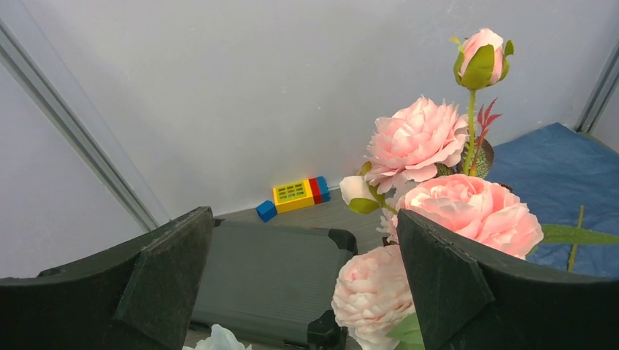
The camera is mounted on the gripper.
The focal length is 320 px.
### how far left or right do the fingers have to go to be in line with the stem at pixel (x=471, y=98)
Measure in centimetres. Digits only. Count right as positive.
+9.8

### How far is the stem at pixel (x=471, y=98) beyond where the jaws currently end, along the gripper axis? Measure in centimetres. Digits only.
7.0

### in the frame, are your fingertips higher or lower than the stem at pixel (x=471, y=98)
lower

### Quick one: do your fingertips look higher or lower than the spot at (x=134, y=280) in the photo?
higher

